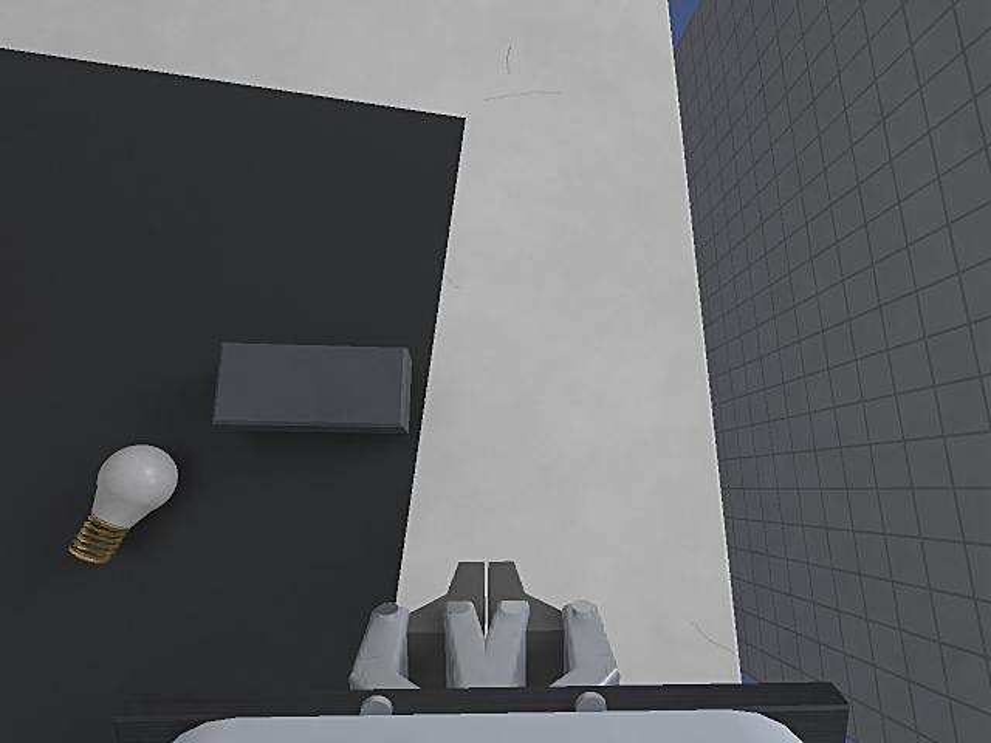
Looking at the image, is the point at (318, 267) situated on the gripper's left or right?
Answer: left
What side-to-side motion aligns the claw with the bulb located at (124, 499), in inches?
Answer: left 4.9in
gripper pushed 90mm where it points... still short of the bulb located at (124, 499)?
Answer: no
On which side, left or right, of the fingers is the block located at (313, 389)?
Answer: left
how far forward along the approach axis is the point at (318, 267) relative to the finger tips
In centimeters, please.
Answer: 11.1cm
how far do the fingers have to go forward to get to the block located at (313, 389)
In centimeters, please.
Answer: 6.7cm
